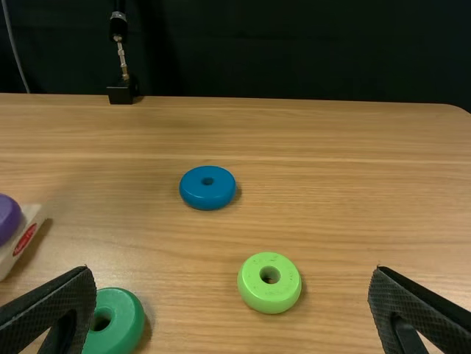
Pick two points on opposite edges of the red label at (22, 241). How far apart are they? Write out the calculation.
Physical span ~ 3.7 cm
Opposite edges: (13, 256), (35, 223)
Span in pixels = sqrt((35 - 13)**2 + (256 - 223)**2) = 40 px
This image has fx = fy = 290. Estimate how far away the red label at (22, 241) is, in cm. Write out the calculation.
Depth = focal length * physical span / span in pixels = 290 * 3.7 / 40 = 26.8 cm
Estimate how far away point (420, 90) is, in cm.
71.3
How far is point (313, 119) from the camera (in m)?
0.53
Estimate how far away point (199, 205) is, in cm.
32.2
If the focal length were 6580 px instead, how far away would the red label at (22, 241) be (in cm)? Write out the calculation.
Depth = focal length * physical span / span in pixels = 6580 * 3.7 / 40 = 608.6 cm
